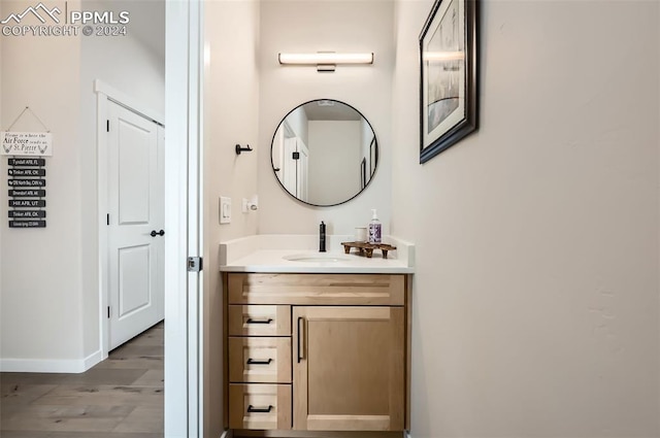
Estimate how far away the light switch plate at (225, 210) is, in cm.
154.8
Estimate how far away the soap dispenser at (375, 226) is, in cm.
204.5
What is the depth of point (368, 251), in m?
1.930
